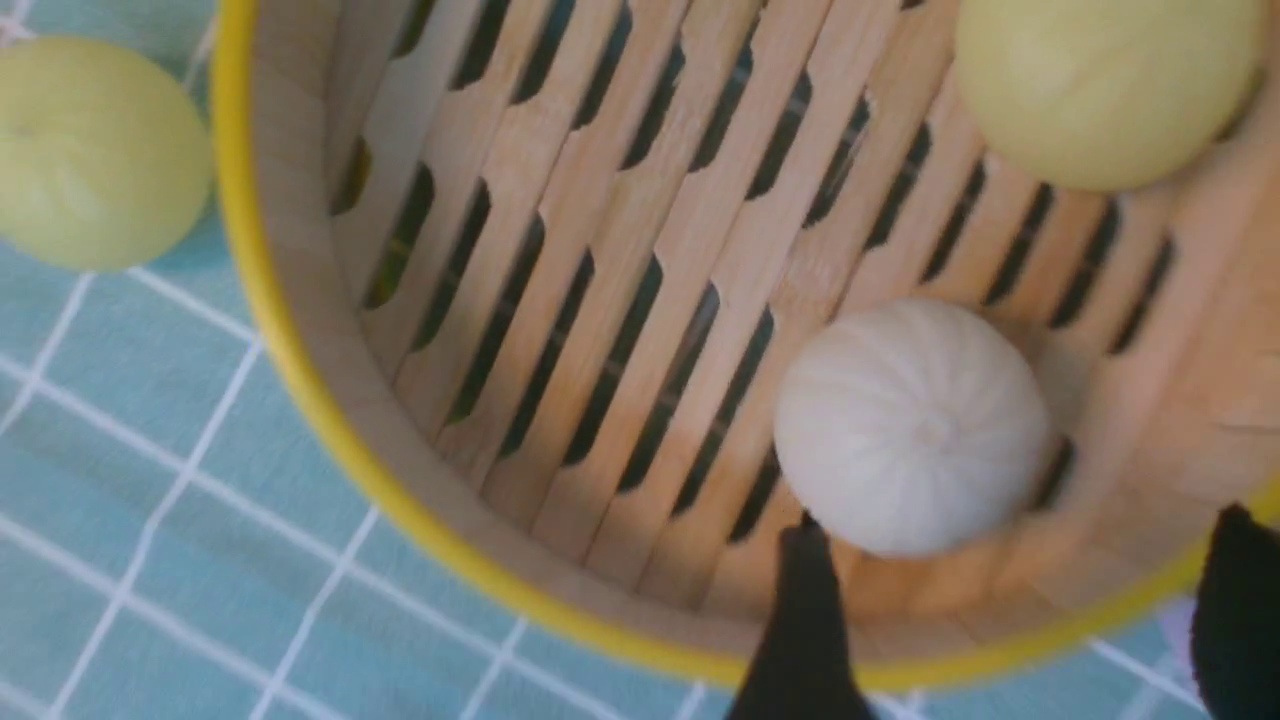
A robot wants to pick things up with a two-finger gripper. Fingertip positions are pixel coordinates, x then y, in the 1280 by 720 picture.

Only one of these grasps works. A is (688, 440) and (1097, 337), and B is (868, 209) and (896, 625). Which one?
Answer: A

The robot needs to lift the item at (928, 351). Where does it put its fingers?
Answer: [[730, 432], [1065, 420]]

